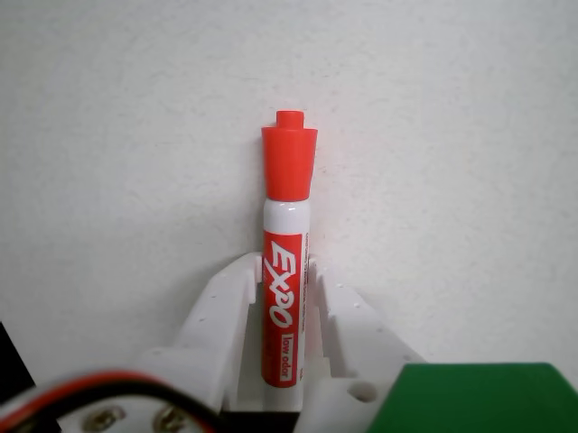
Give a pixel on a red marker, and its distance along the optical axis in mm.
(286, 262), 133 mm

